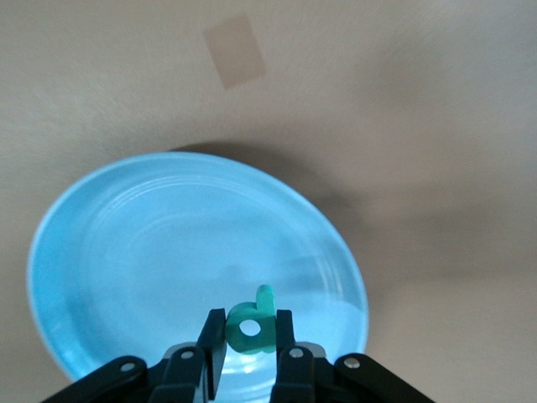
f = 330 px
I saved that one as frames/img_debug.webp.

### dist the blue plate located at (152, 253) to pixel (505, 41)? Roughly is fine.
About 21 cm.

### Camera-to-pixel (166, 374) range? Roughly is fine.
About 10 cm.

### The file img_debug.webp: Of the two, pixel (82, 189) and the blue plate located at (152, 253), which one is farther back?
The blue plate located at (152, 253).

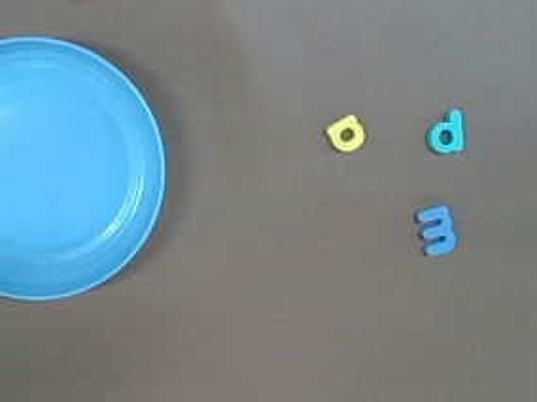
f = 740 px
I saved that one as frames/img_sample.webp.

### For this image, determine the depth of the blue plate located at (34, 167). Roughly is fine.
About 55 cm.

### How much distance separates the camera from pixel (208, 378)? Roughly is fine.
About 59 cm.

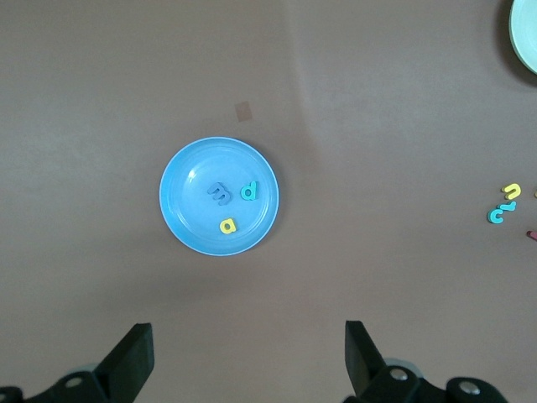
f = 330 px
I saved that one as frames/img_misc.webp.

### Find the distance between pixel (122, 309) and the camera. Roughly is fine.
About 59 cm.

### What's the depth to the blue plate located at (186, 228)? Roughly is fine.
About 56 cm.

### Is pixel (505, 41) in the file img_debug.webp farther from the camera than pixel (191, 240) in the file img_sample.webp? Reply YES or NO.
NO.

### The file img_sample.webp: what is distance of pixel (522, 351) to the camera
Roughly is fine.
About 61 cm.

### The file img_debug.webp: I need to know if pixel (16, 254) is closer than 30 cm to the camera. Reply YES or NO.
YES.

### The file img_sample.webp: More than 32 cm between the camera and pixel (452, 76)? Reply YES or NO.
YES.

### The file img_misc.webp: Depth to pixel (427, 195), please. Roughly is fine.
About 55 cm.

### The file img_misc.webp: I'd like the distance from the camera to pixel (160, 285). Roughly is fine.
About 59 cm.

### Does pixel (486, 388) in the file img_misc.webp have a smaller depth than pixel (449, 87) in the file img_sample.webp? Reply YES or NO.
YES.

